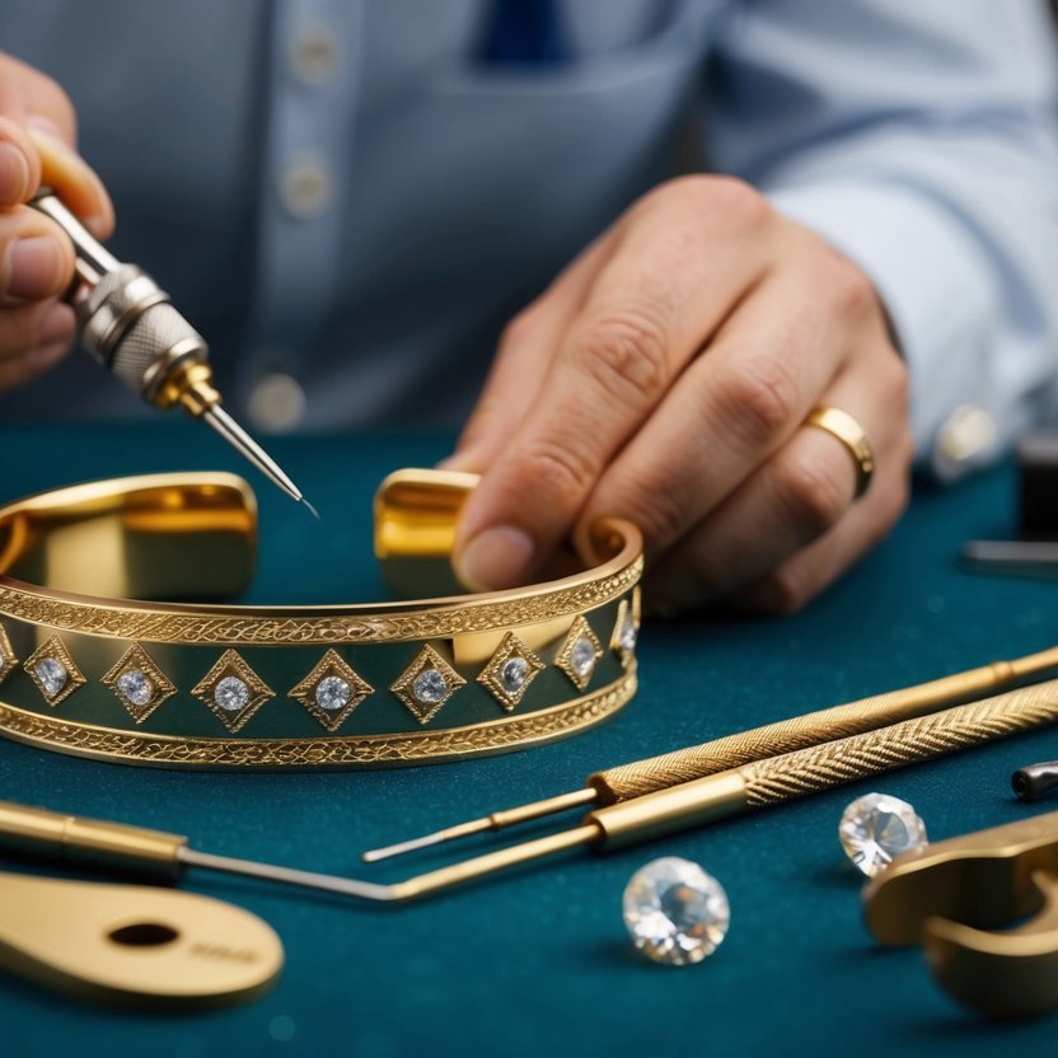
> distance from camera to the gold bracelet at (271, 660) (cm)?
26.0 cm
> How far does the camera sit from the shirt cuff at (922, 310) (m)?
0.365 m
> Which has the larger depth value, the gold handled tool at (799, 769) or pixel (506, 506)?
pixel (506, 506)
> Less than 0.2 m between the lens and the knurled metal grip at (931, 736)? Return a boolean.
false
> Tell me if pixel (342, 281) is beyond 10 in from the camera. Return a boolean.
true
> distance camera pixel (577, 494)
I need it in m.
0.300 m
